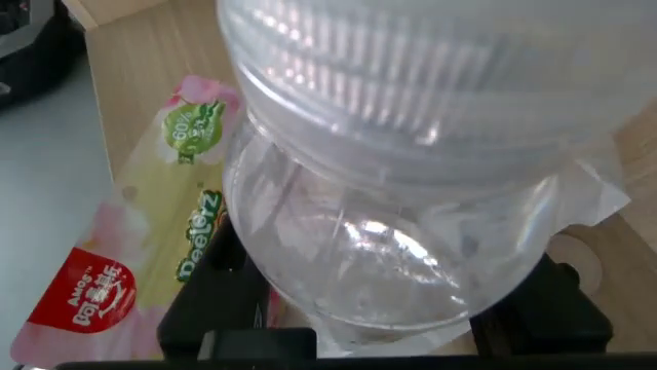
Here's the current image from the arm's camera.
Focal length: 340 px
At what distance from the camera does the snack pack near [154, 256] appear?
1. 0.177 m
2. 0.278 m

1. 0.177 m

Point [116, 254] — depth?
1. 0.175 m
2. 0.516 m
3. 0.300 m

1. 0.175 m

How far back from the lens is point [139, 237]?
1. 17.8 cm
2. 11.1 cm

1. 17.8 cm

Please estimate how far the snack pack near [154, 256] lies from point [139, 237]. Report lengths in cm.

1.3 cm

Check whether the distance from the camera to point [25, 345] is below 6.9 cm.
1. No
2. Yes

1. No

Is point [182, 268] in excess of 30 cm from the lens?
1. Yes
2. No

2. No

